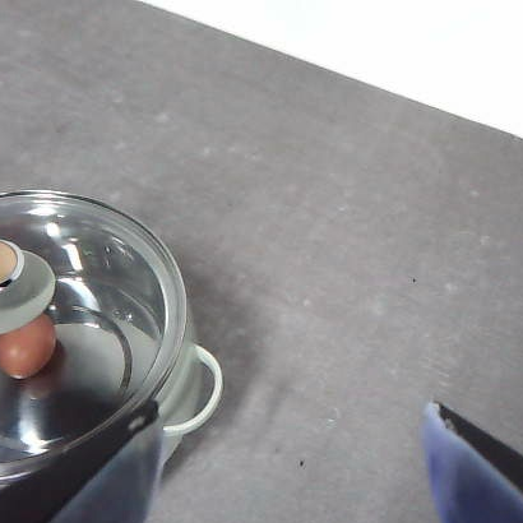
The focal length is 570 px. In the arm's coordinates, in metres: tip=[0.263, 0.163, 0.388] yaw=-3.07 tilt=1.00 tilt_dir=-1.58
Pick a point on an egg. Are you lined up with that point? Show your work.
Egg: at (26, 347)
Where the gripper would land, going straight down: below the image
Gap right in the image ≈ -0.174 m
Gap up in the image ≈ 0.177 m
Image right, in the arm's axes = (cos(yaw), sin(yaw)) = (cos(-3.07), sin(-3.07)) = (-0.997, -0.072)
Image up, in the arm's axes = (-sin(yaw), cos(yaw)) = (0.072, -0.997)
Move = gap right · image right + gap up · image up = -0.174 · (-0.997, -0.072) + 0.177 · (0.072, -0.997) = (0.186, -0.164) m
New position = tip + move = (0.263, 0.163) + (0.186, -0.164) = (0.449, -0.001) m
Length of the move = √(0.186² + (-0.164)²) = 0.248 m
Lined up (within 0.02 m)? 0.248 ≥ 0.02, so no
